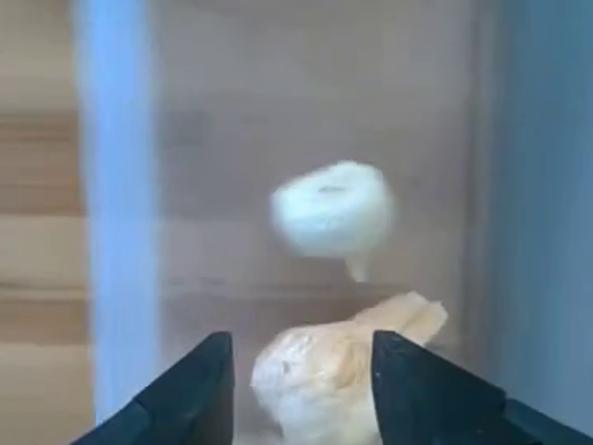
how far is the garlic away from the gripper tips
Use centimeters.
7.8
